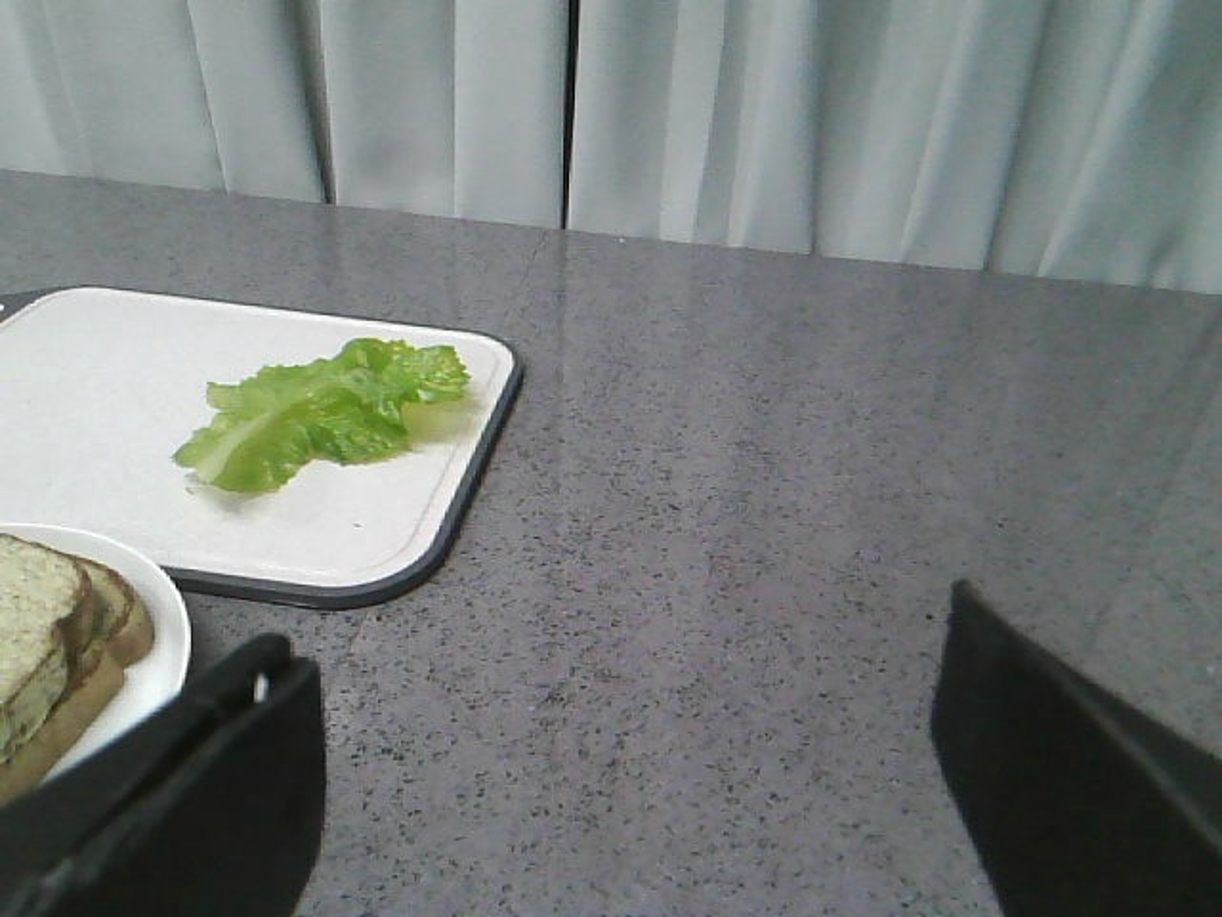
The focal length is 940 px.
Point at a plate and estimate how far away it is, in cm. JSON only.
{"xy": [155, 679], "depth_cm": 33.7}
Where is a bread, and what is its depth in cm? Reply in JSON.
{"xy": [73, 619], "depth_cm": 32.5}
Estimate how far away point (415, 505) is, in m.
0.441
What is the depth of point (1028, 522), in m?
0.471
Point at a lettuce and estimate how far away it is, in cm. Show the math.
Location: (337, 409)
Endpoints: (174, 457), (465, 370)
Apparent size = √((465 - 174)² + (457 - 370)²) = 304 px
Real size ≈ 14.8 cm
Depth = focal length · real size / apparent size = 940 · 14.8 / 304 = 45.8 cm
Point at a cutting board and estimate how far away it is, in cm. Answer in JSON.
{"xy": [107, 371], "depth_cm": 52.8}
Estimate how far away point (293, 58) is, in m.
0.727
